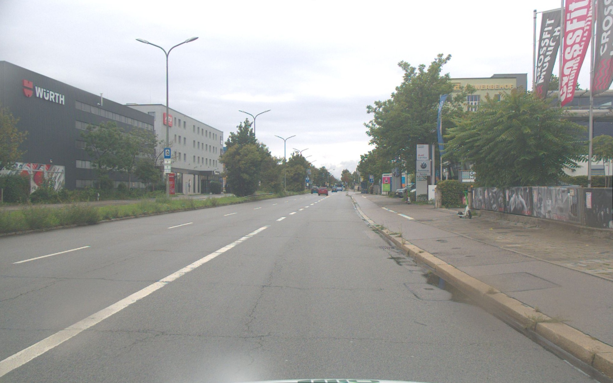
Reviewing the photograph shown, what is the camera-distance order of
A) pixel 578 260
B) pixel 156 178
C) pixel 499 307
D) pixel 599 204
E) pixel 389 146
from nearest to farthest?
pixel 499 307
pixel 578 260
pixel 599 204
pixel 389 146
pixel 156 178

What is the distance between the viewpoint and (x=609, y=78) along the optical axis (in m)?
15.4

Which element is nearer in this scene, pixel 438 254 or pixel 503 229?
pixel 438 254

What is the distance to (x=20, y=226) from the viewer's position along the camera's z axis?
1550 centimetres

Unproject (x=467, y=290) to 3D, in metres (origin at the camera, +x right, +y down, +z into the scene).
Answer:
(2.51, 1.57, 8.28)

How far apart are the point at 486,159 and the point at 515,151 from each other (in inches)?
158

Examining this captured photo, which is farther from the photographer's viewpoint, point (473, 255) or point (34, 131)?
point (34, 131)

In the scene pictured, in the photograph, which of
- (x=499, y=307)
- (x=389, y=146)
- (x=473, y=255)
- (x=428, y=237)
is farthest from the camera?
(x=389, y=146)

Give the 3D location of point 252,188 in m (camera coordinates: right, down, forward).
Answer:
(-6.46, 0.05, 56.30)

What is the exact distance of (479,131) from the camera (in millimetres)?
20821

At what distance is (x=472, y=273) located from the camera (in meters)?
9.54

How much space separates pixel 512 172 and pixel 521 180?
62 centimetres

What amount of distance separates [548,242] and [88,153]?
5548cm

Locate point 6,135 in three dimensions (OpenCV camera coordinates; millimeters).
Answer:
(-24985, -4132, 42233)

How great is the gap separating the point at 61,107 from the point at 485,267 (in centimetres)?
5654

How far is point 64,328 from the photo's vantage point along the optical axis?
5.95 m

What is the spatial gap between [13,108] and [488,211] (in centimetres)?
4496

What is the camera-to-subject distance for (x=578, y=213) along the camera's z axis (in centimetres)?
1448

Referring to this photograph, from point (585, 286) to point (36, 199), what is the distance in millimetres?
50460

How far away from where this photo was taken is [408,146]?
49.8 meters

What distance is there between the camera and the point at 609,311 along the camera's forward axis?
6.22 meters

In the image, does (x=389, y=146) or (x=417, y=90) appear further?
(x=389, y=146)

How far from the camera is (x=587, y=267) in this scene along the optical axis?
9295 millimetres
